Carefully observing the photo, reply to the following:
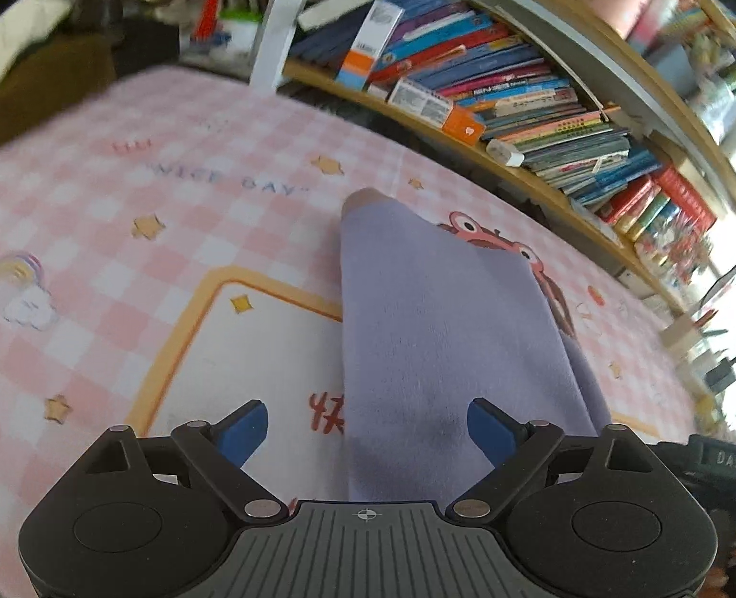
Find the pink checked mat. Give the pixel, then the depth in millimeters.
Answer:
(128, 218), 211 millimeters

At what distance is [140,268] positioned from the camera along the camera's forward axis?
192mm

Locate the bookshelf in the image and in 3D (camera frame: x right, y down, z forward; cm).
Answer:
(534,108), at (26.5, -31.0, 47.0)

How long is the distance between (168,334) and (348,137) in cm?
34.1

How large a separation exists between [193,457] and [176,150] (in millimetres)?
307

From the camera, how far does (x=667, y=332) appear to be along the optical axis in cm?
47.7

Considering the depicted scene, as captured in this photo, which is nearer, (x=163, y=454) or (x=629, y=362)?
(x=163, y=454)

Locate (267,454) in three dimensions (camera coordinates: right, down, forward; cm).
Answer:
(-4.8, 7.4, 15.4)

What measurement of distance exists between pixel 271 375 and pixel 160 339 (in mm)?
66

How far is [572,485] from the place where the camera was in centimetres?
5.8

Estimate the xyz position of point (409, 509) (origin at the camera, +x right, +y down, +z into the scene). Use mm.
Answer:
(8, 39, 58)

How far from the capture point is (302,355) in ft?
0.66

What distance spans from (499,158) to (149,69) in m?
0.56

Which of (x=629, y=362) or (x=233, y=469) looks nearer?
(x=233, y=469)

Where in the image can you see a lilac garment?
(443, 323)

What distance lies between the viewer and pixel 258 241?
9.65 inches

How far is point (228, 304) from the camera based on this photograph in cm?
20.3

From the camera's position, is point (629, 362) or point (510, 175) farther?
point (510, 175)

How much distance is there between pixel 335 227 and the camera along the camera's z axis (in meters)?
0.29

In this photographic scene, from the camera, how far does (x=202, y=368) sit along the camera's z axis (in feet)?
0.56
